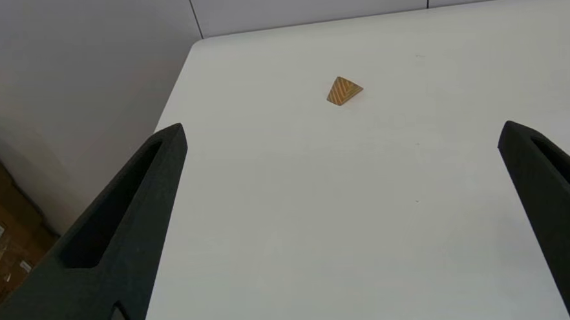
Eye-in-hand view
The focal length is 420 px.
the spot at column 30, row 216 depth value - 116.5cm.
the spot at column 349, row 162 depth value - 45.5cm.
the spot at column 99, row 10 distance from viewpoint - 74.8cm.
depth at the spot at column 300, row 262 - 37.4cm.
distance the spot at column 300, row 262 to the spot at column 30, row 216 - 105.1cm.
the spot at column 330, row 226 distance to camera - 39.9cm.
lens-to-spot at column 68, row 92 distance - 88.3cm.
